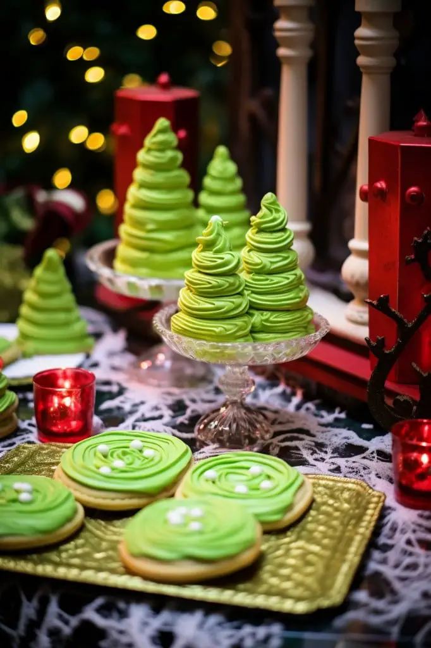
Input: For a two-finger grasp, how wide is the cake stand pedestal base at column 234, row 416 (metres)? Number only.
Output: 0.074
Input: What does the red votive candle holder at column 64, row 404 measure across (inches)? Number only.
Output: 2.1
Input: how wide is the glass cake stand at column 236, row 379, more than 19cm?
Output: no
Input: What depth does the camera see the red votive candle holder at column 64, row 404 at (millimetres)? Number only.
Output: 1280
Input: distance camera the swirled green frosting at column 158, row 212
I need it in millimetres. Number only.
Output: 1419
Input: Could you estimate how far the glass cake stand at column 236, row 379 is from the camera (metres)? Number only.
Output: 1.303
